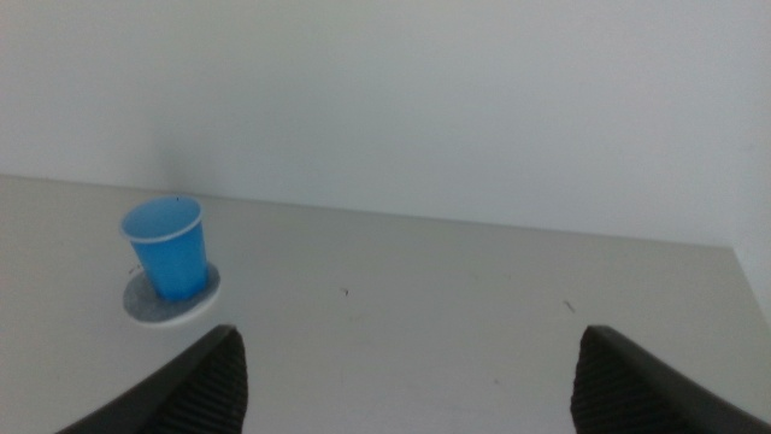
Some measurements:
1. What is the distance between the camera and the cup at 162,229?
I'd say 483 millimeters.
